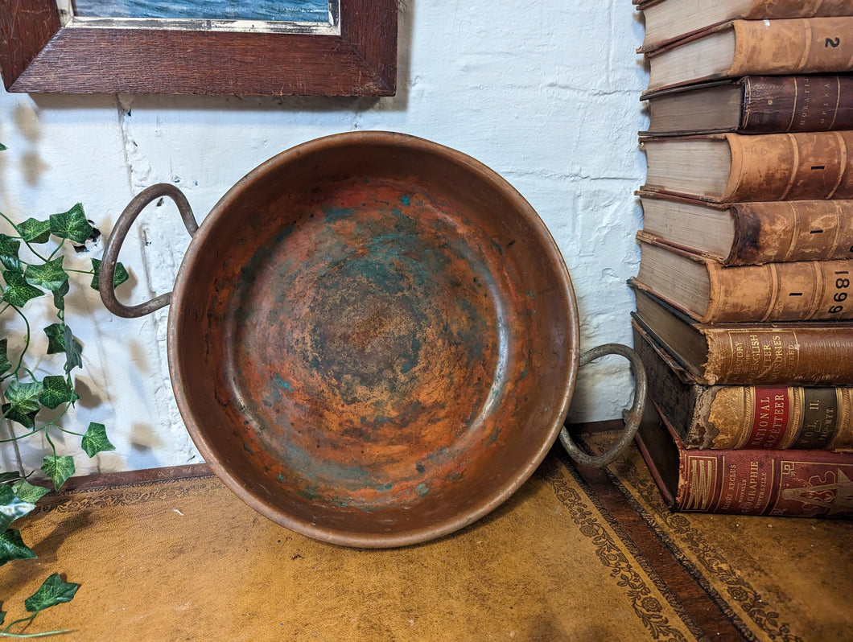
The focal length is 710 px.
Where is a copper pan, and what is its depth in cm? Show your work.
Location: (369, 337)
Edge pixels: (113, 230), (625, 443)
Apparent span = sqrt((625 - 113)^2 + (443 - 230)^2) = 555 px
Physical span ≈ 41.9 cm
Depth = focal length * physical span / apparent span = 710 * 41.9 / 555 = 53.6 cm
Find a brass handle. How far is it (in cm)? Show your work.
Location: (119, 240)
Edge pixels: (113, 312), (166, 183)
Apparent span = sqrt((166 - 113)^2 + (312 - 183)^2) = 139 px
Physical span ≈ 9.3 cm
Depth = focal length * physical span / apparent span = 710 * 9.3 / 139 = 47.5 cm
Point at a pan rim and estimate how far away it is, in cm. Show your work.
Location: (553, 410)
Edge pixels: (317, 141), (426, 540)
Apparent span = sqrt((426 - 317)^2 + (540 - 141)^2) = 414 px
Physical span ≈ 28.2 cm
Depth = focal length * physical span / apparent span = 710 * 28.2 / 414 = 48.4 cm
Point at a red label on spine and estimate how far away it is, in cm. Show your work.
Location: (769, 417)
Edge pixels: (761, 447), (778, 388)
Apparent span = sqrt((778 - 761)^2 + (447 - 388)^2) = 61 px
Physical span ≈ 4.5 cm
Depth = focal length * physical span / apparent span = 710 * 4.5 / 61 = 52.4 cm
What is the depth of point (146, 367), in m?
0.58
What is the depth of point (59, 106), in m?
0.51
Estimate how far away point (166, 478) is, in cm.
59.9
